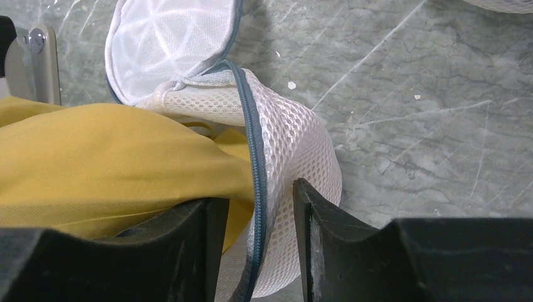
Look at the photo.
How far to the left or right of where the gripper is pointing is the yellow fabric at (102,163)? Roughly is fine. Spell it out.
Five centimetres to the left.
